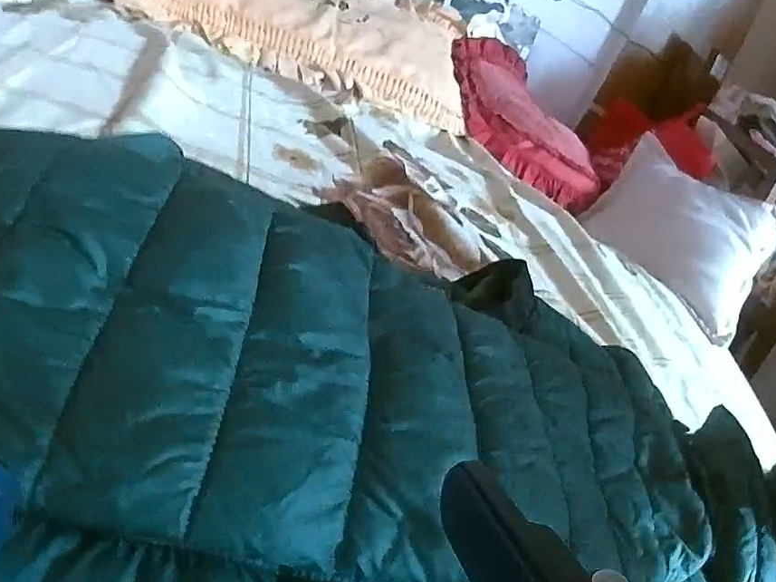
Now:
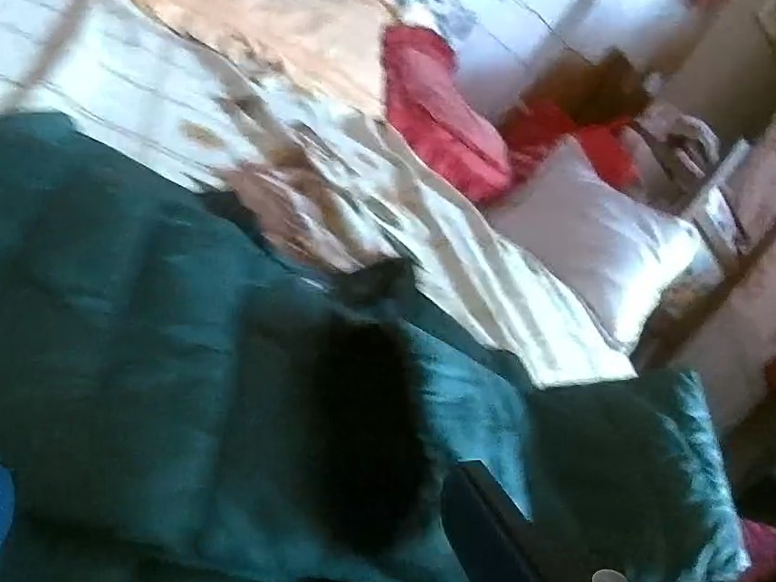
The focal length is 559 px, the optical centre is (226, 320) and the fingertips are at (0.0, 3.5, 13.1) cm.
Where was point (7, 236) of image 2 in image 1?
[118, 250]
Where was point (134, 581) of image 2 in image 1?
out of view
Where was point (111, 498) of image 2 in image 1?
[250, 515]
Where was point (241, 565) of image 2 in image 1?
[390, 579]
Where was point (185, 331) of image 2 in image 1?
[317, 337]
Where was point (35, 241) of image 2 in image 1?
[149, 254]
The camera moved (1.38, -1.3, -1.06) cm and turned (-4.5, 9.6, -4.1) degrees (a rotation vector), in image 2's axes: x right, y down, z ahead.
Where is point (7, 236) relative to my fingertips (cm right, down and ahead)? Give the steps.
In image 1: (118, 250)
Lens distortion: too large to triangulate
Depth by eye ≈ 19.7 cm
Right of the camera ≈ -8.2 cm
Down from the camera ≈ -3.2 cm
Offset = (right, down, depth) - fingertips = (-8.2, -3.2, 19.7) - (0.0, 3.5, 13.1) = (-8.2, -6.7, 6.6) cm
Would the fingertips close on that exact spot? no
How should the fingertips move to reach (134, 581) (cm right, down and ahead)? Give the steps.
In image 1: out of view, so can't triangulate
Depth by eye ≈ 16.5 cm
Right of the camera ≈ -3.0 cm
Down from the camera ≈ 8.4 cm
Offset = (right, down, depth) - fingertips = (-3.0, 8.4, 16.5) - (0.0, 3.5, 13.1) = (-3.0, 4.9, 3.4) cm
Would the fingertips close on that exact spot? no
